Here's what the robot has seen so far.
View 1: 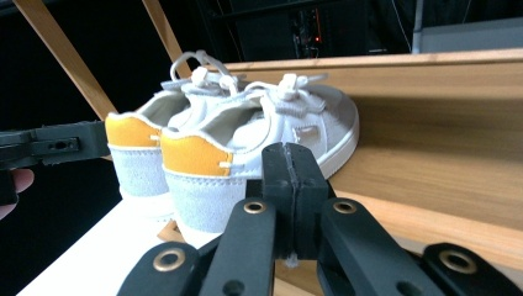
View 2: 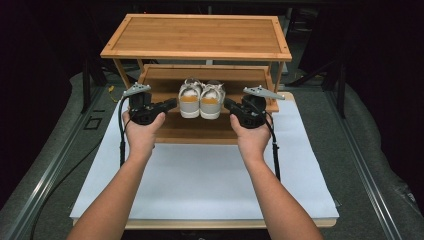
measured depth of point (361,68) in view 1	298 millimetres.
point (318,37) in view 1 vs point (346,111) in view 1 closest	Point (346,111) in view 1.
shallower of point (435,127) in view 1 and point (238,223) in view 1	Point (238,223) in view 1.
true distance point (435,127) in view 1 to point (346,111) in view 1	74 millimetres.
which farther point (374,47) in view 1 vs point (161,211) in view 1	Point (374,47) in view 1.
